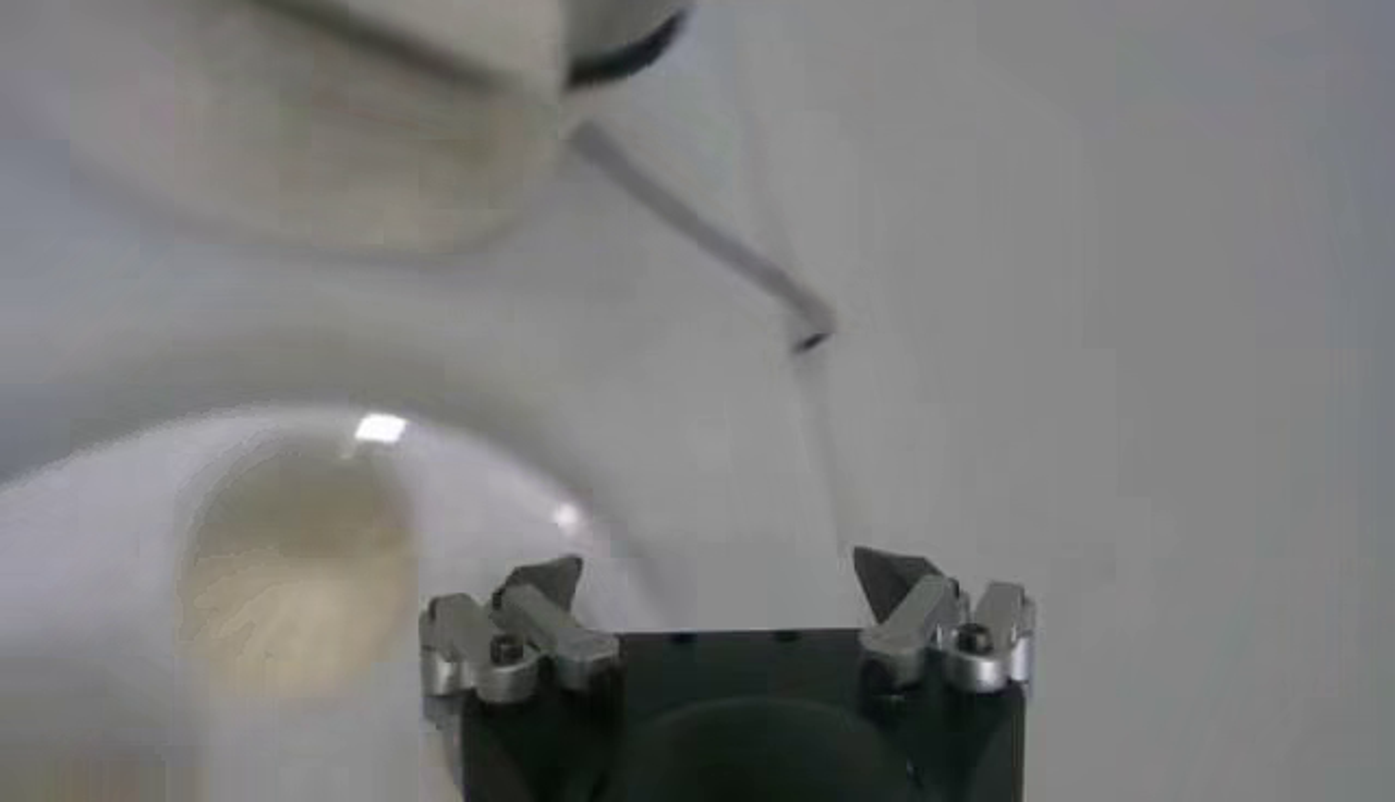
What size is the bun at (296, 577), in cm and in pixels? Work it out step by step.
Real size ≈ 10.1 cm
Opposite edges: (296, 439), (296, 698)
Size in pixels = 698 − 439 = 259 px
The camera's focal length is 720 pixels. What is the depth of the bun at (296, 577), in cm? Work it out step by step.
Distance from the camera = focal length × real size / size in pixels = 720 × 10.1 / 259 = 28.1 cm
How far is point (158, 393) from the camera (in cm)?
28.7
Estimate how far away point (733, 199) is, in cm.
55.5
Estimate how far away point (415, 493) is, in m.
0.32
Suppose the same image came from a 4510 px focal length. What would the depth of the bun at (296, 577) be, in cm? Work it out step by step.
Distance from the camera = focal length × real size / size in pixels = 4510 × 10.1 / 259 = 175.9 cm
